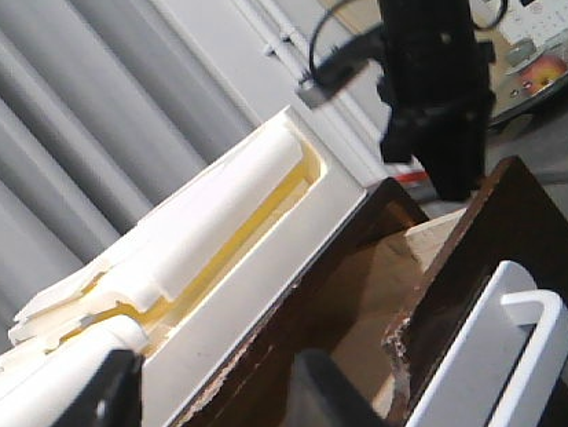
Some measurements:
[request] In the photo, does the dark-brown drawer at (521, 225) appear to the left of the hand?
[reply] No
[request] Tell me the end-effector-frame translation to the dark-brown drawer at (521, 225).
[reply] Right: 15.1 centimetres; down: 5.2 centimetres; forward: 20.4 centimetres
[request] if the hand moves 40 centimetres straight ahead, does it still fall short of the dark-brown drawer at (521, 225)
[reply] No
